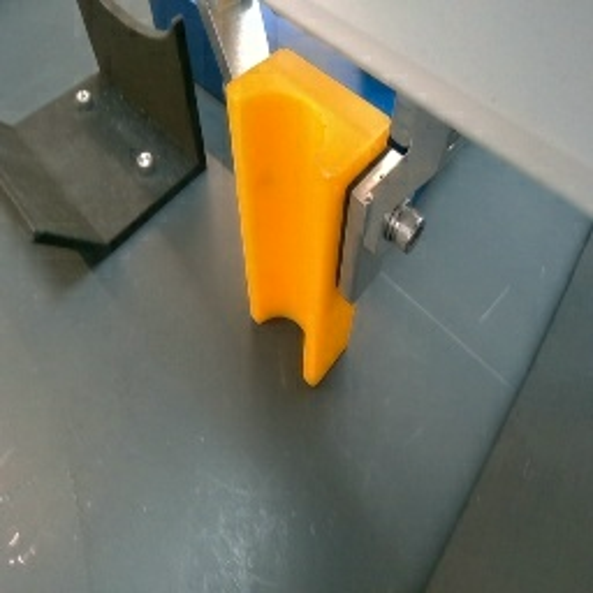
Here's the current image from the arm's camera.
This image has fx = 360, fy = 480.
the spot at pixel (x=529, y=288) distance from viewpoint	20.8 centimeters
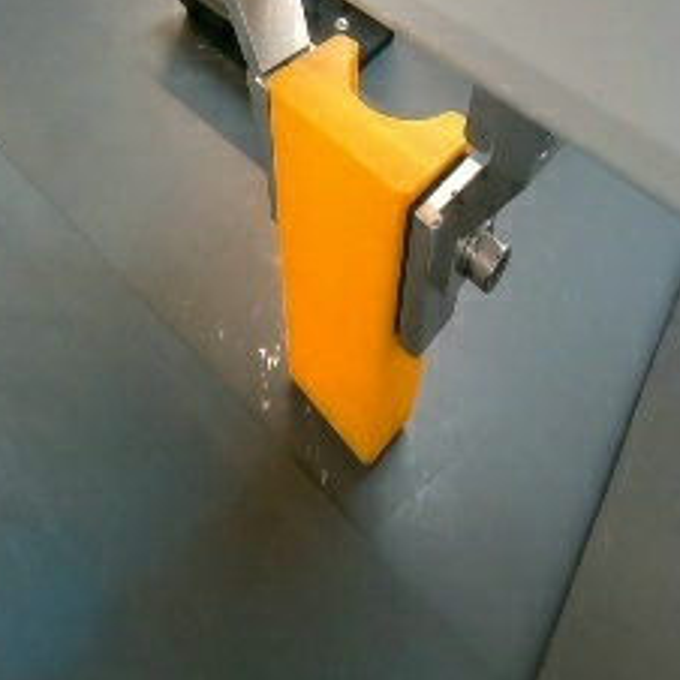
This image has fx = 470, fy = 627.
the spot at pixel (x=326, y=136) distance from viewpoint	11.5 centimeters
